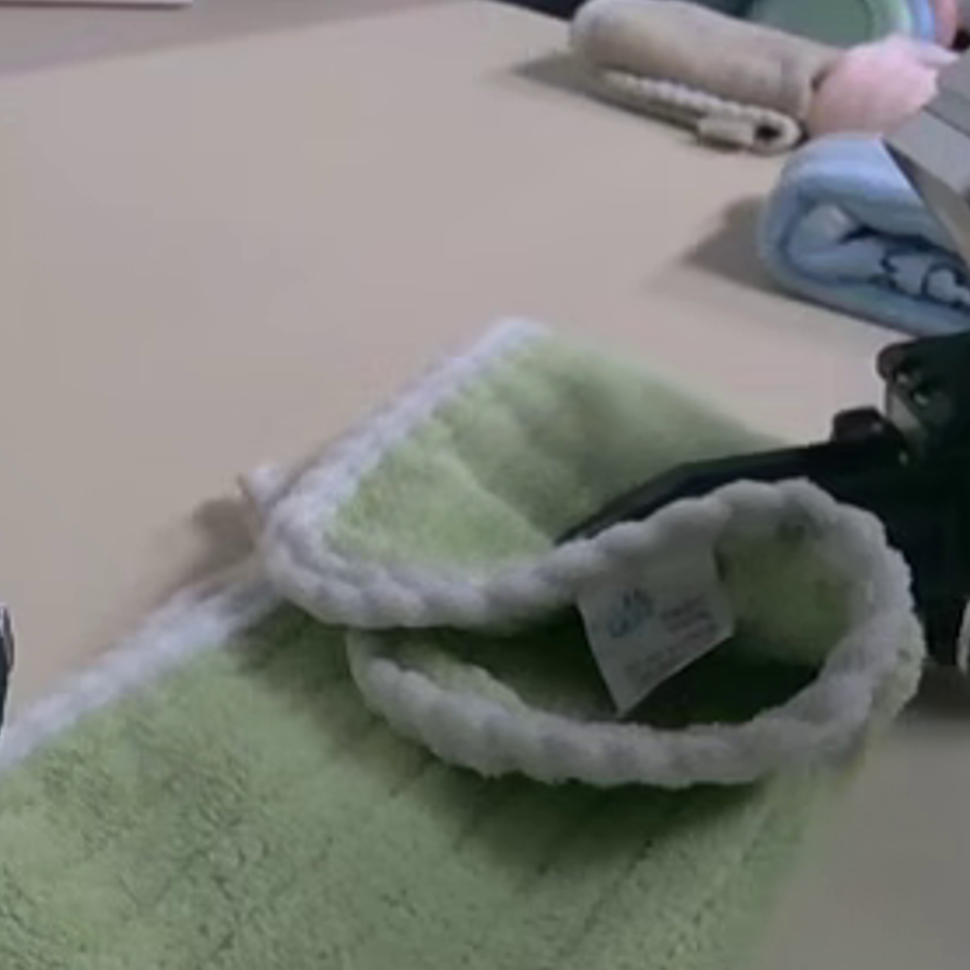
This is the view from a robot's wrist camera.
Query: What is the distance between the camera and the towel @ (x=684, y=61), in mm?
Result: Estimated at 699 millimeters.
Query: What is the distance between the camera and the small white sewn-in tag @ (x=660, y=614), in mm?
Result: Estimated at 239 millimeters.
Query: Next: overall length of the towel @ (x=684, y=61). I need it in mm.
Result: Roughly 130 millimeters.
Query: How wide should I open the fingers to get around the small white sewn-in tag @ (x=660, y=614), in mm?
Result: Roughly 25 millimeters.
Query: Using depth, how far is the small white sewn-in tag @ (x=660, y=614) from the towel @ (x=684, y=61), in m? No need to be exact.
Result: Straight line: 0.54 meters.
